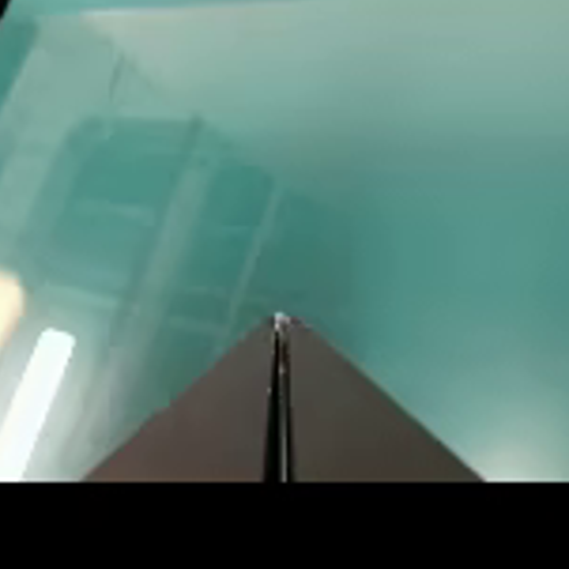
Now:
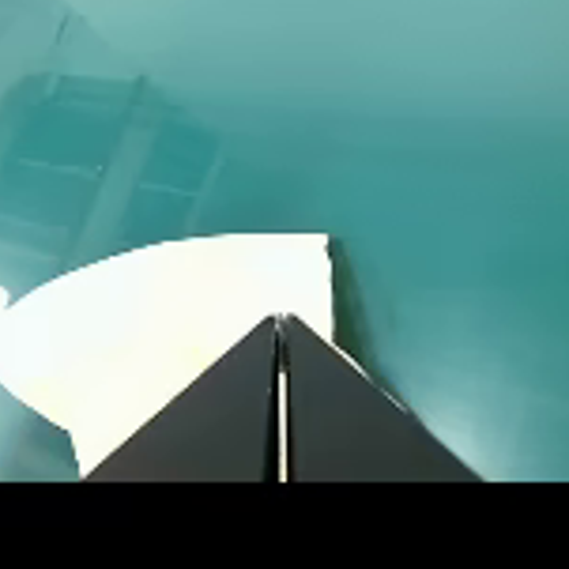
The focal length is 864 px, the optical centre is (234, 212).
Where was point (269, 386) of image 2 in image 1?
on the gripper
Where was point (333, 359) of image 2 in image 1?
on the gripper
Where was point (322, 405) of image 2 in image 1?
on the gripper
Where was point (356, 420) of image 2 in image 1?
on the gripper
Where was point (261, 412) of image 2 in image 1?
on the gripper
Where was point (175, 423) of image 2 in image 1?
on the gripper
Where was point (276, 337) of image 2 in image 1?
on the gripper
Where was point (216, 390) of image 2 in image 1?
on the gripper
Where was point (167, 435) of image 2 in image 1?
on the gripper
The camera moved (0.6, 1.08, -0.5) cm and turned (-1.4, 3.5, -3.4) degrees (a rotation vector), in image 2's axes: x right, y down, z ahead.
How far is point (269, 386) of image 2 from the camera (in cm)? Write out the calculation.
In image 1: it moves with the camera, so can't triangulate
Depth ≈ 13.2 cm
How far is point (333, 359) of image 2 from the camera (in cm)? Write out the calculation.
In image 1: it moves with the camera, so can't triangulate
Depth ≈ 14.4 cm
